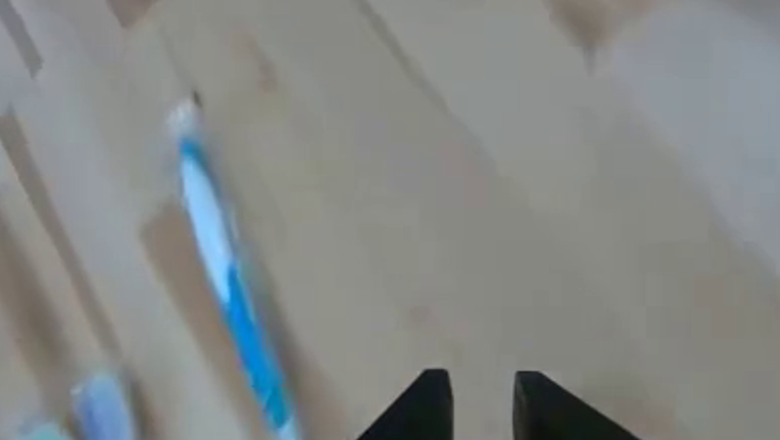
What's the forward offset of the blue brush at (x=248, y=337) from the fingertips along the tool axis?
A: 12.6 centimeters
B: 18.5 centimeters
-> A
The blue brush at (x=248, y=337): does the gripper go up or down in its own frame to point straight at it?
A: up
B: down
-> B
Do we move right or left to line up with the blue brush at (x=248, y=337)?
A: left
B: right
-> A
